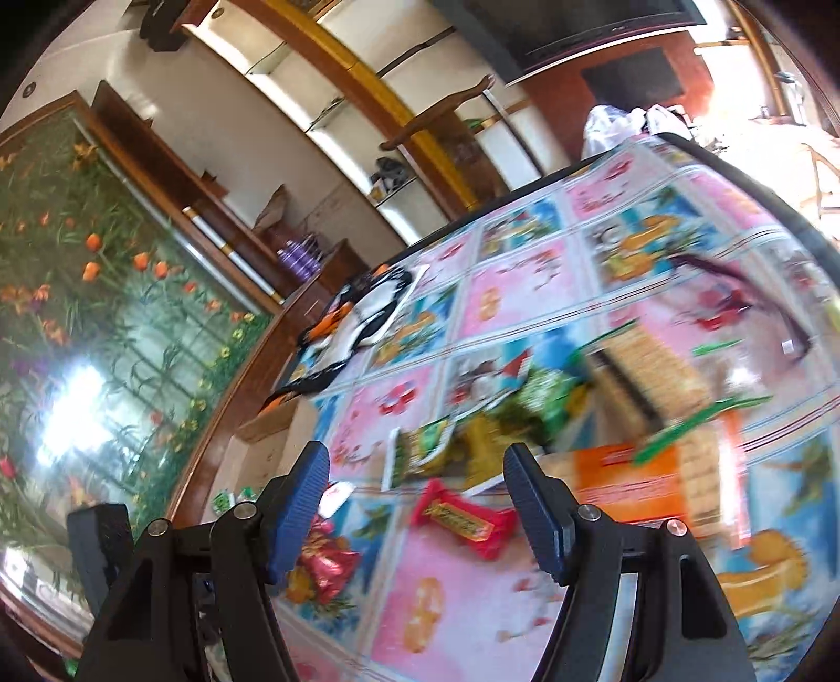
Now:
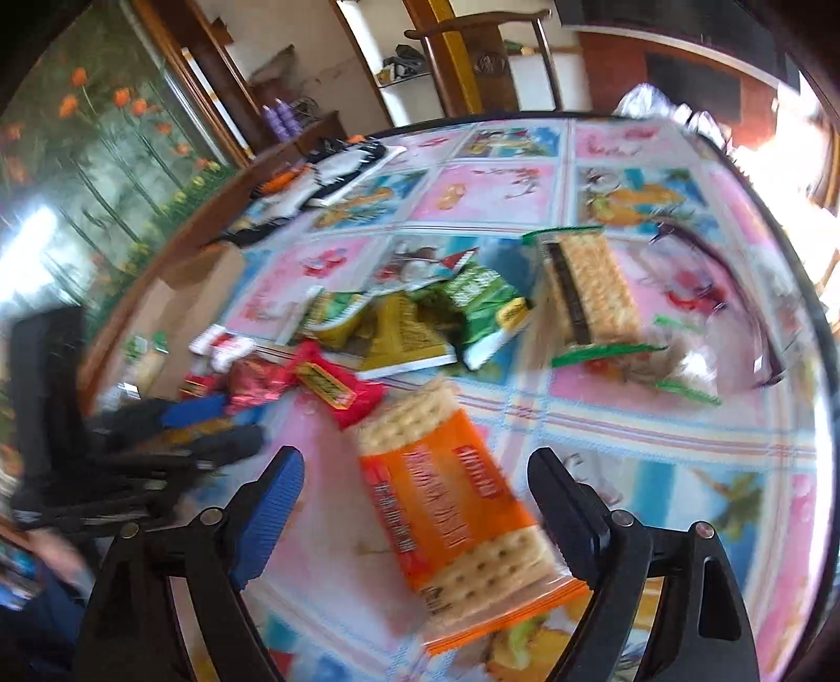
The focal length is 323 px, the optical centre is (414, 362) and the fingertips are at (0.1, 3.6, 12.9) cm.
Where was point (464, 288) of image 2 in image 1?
[535, 394]
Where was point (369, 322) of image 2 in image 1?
[458, 445]
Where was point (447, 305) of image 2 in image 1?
[525, 413]
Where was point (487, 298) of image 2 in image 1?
[557, 396]
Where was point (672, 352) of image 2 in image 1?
[718, 376]
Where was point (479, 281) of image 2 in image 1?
[546, 384]
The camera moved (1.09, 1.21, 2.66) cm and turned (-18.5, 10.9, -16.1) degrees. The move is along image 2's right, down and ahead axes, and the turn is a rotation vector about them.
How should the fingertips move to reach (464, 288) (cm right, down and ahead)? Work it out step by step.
Match in image 1: (535, 394)
Lens distortion: too large to triangulate
Estimated depth ≈ 16.5 cm
Right of the camera = (x − centre x) × depth ÷ focal length = (464 − 414) × 16.5 ÷ 323 = 2.6 cm
Down from the camera = (y − centre y) × depth ÷ focal length = (288 − 362) × 16.5 ÷ 323 = -3.8 cm
From the fingertips = (right, down, depth) − fingertips = (2.6, -3.8, 16.5) − (0.1, 3.6, 12.9) = (2.5, -7.4, 3.6) cm
Would closing now pinch that exact spot? no
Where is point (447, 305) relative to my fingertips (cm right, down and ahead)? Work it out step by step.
Match in image 1: (525, 413)
Lens distortion: too large to triangulate
Estimated depth ≈ 16.9 cm
Right of the camera = (x − centre x) × depth ÷ focal length = (447 − 414) × 16.9 ÷ 323 = 1.7 cm
Down from the camera = (y − centre y) × depth ÷ focal length = (305 − 362) × 16.9 ÷ 323 = -3.0 cm
From the fingertips = (right, down, depth) − fingertips = (1.7, -3.0, 16.9) − (0.1, 3.6, 12.9) = (1.6, -6.6, 4.0) cm
Would closing now pinch that exact spot? no
